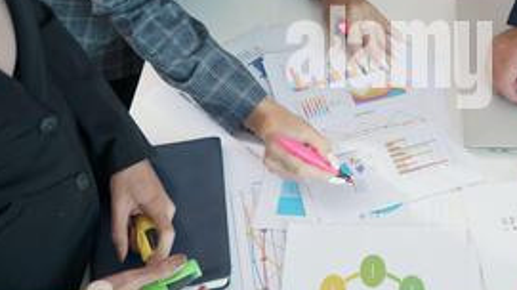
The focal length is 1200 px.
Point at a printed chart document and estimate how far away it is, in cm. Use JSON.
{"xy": [361, 145], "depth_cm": 155.0}
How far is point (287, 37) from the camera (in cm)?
169.4
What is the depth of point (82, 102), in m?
1.524
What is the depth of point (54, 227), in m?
1.400
